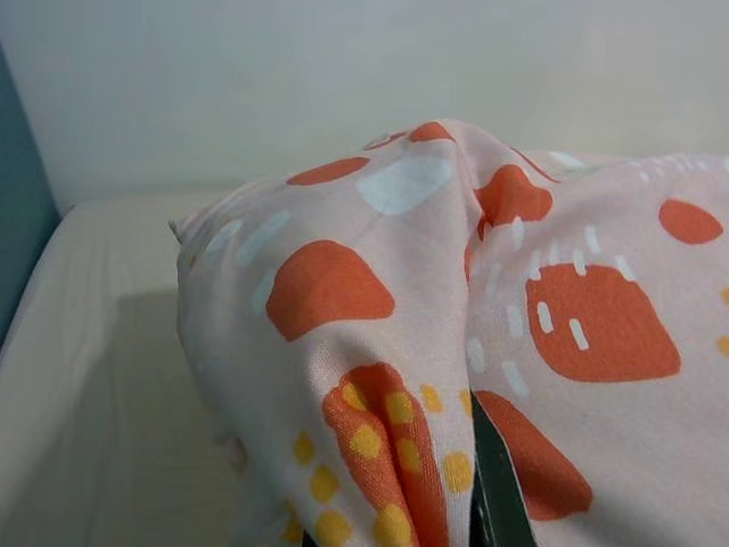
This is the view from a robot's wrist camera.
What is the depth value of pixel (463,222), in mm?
107 millimetres
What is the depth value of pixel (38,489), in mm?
398 millimetres
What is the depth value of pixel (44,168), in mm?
693 millimetres
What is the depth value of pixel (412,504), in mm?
63 millimetres
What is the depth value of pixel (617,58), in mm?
872 millimetres
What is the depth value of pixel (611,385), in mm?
98 millimetres
